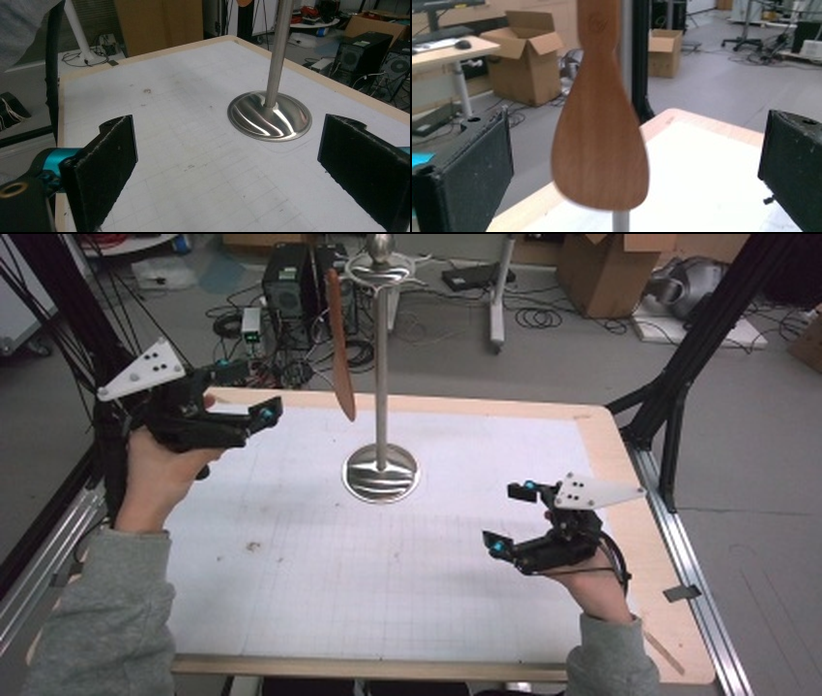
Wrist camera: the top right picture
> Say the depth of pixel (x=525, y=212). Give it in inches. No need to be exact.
approximately 19 inches
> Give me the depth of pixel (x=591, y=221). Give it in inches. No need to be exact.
approximately 18 inches
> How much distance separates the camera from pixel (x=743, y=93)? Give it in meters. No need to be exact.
approximately 2.63 meters
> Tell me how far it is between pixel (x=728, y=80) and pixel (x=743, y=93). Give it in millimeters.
approximately 303 millimeters
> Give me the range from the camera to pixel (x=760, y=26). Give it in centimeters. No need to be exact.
approximately 520 centimeters
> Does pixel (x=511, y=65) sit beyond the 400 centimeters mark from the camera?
no
